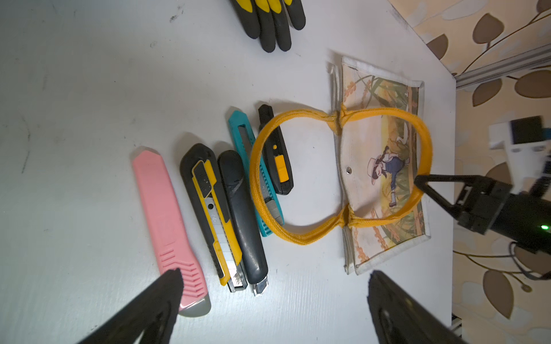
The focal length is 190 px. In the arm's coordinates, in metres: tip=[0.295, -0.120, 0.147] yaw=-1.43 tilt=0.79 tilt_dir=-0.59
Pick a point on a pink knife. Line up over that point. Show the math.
Pink knife: at (167, 220)
Spot straight below the gripper: (210, 235)
Gap right in the image ≈ -0.037 m
Gap up in the image ≈ 0.016 m
Image right, in the arm's axes = (cos(yaw), sin(yaw)) = (cos(-1.43), sin(-1.43)) = (0.140, -0.990)
Image up, in the arm's axes = (-sin(yaw), cos(yaw)) = (0.990, 0.140)
Move = gap right * image right + gap up * image up = -0.037 * (0.140, -0.990) + 0.016 * (0.990, 0.140) = (0.011, 0.039) m
Target = tip + move = (0.295, -0.120) + (0.011, 0.039) = (0.306, -0.081) m
Distance to move = sqrt(0.011^2 + 0.039^2) = 0.041 m
Lined up to begin with (within 0.02 m)? 0.041 >= 0.02, so no
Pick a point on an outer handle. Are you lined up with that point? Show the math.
Outer handle: at (253, 166)
Spot straight below the gripper: (210, 235)
Gap right in the image ≈ 0.045 m
Gap up in the image ≈ 0.065 m
Image right, in the arm's axes = (cos(yaw), sin(yaw)) = (cos(-1.43), sin(-1.43)) = (0.140, -0.990)
Image up, in the arm's axes = (-sin(yaw), cos(yaw)) = (0.990, 0.140)
Move = gap right * image right + gap up * image up = 0.045 * (0.140, -0.990) + 0.065 * (0.990, 0.140) = (0.071, -0.035) m
Target = tip + move = (0.295, -0.120) + (0.071, -0.035) = (0.366, -0.155) m
Distance to move = sqrt(0.071^2 + (-0.035)^2) = 0.079 m
Lined up (within 0.02 m)? 0.079 >= 0.02, so no
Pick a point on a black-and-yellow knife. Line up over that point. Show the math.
Black-and-yellow knife: at (208, 208)
Spot straight below the gripper: (210, 235)
Gap right in the image ≈ -0.002 m
Gap up in the image ≈ 0.024 m
Image right, in the arm's axes = (cos(yaw), sin(yaw)) = (cos(-1.43), sin(-1.43)) = (0.140, -0.990)
Image up, in the arm's axes = (-sin(yaw), cos(yaw)) = (0.990, 0.140)
Move = gap right * image right + gap up * image up = -0.002 * (0.140, -0.990) + 0.024 * (0.990, 0.140) = (0.023, 0.005) m
Target = tip + move = (0.295, -0.120) + (0.023, 0.005) = (0.318, -0.115) m
Distance to move = sqrt(0.023^2 + 0.005^2) = 0.024 m
Lined up to begin with (within 0.02 m)? 0.024 >= 0.02, so no
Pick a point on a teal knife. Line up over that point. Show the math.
Teal knife: at (243, 139)
Spot straight below the gripper: (210, 235)
Gap right in the image ≈ 0.038 m
Gap up in the image ≈ 0.096 m
Image right, in the arm's axes = (cos(yaw), sin(yaw)) = (cos(-1.43), sin(-1.43)) = (0.140, -0.990)
Image up, in the arm's axes = (-sin(yaw), cos(yaw)) = (0.990, 0.140)
Move = gap right * image right + gap up * image up = 0.038 * (0.140, -0.990) + 0.096 * (0.990, 0.140) = (0.100, -0.024) m
Target = tip + move = (0.295, -0.120) + (0.100, -0.024) = (0.395, -0.144) m
Distance to move = sqrt(0.100^2 + (-0.024)^2) = 0.103 m
Lined up to begin with (within 0.02 m)? 0.103 >= 0.02, so no
